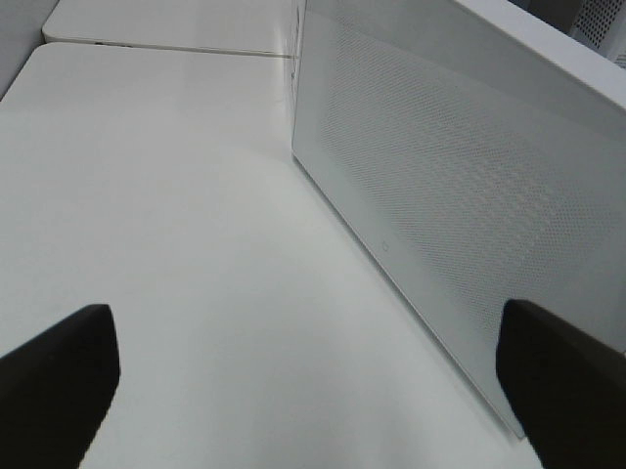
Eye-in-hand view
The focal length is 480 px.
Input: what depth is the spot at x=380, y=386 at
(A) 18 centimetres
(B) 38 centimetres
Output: (B) 38 centimetres
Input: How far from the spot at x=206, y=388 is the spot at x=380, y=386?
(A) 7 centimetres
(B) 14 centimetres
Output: (B) 14 centimetres
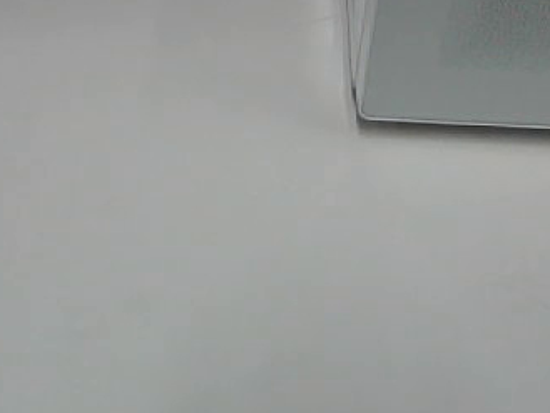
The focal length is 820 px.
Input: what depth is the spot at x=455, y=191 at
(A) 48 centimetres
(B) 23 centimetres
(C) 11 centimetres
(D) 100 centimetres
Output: (A) 48 centimetres
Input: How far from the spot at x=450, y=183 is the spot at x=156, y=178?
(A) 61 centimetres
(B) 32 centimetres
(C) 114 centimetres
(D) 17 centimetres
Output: (D) 17 centimetres
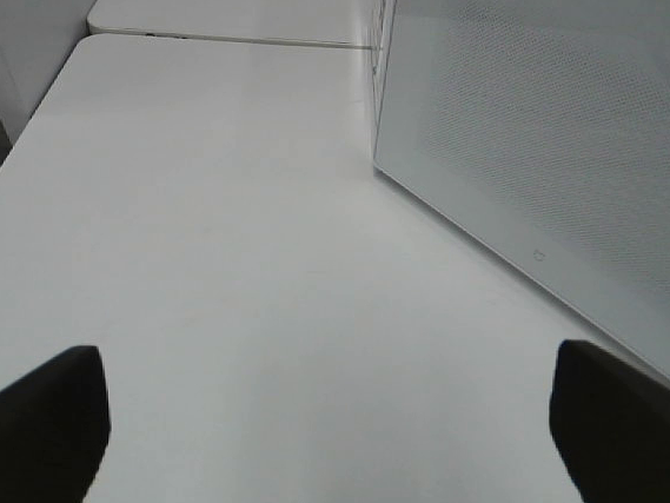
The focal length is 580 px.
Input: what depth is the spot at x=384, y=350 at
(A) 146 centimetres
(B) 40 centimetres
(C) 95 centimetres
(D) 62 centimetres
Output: (B) 40 centimetres
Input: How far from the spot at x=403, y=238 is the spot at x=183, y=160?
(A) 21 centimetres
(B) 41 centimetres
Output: (A) 21 centimetres
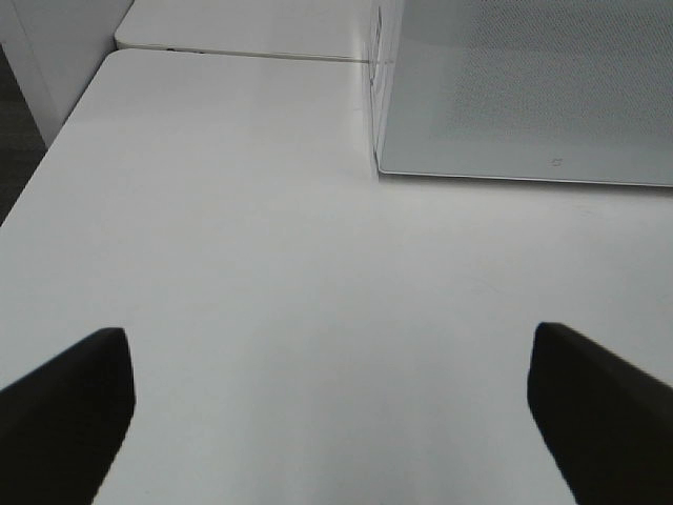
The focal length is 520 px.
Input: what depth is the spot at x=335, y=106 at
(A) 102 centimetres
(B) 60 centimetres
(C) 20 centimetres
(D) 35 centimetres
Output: (B) 60 centimetres
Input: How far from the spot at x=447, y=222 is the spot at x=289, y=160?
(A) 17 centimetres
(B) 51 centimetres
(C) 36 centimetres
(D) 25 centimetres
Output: (A) 17 centimetres
